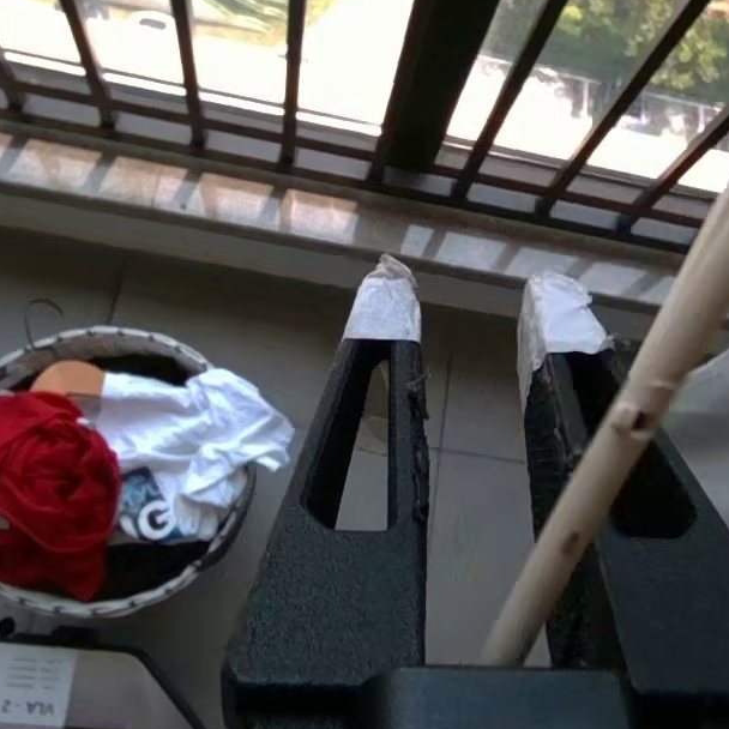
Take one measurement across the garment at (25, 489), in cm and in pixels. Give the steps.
True size ≈ 22.4 cm
Endpoints: (7, 583), (45, 394)
Size in pixels = sqrt((45 - 7)^2 + (583 - 394)^2) = 193 px
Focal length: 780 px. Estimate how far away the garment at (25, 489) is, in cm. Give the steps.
Depth = focal length * true size / size in pixels = 780 * 22.4 / 193 = 90.5 cm
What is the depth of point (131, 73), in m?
1.050
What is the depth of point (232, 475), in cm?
93.1
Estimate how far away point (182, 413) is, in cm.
97.0
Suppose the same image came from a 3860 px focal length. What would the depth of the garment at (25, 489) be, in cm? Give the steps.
Depth = focal length * true size / size in pixels = 3860 * 22.4 / 193 = 448.0 cm
